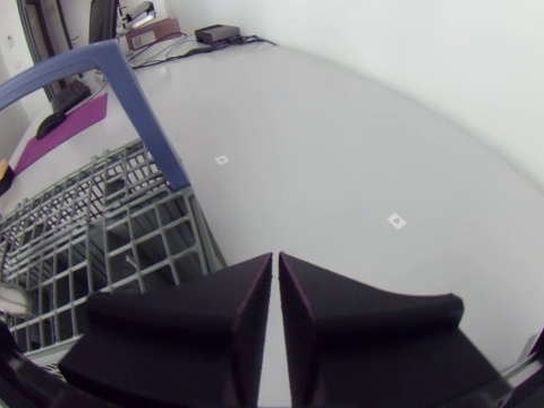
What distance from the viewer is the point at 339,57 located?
0.554m

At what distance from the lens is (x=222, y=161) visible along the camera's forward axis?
1.126 ft

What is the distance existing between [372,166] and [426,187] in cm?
7.6

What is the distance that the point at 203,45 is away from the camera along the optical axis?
865 mm

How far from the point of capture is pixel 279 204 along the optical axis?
0.283 meters

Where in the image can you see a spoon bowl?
(10, 297)

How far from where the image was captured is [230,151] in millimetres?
356

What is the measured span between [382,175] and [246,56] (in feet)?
1.964

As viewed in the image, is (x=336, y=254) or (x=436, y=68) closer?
(x=336, y=254)

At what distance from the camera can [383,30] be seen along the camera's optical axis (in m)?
0.400

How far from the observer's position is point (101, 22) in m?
0.571

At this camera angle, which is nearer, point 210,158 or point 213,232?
point 213,232

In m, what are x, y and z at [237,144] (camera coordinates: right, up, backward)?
(-0.051, 0.086, -0.367)

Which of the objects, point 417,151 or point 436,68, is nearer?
point 417,151

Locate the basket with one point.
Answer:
(96,245)

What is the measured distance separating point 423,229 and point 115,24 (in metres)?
0.984

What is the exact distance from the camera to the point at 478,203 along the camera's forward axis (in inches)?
9.79

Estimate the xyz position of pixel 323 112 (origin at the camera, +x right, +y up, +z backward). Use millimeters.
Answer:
(86, 152, -406)

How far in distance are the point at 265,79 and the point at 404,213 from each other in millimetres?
424
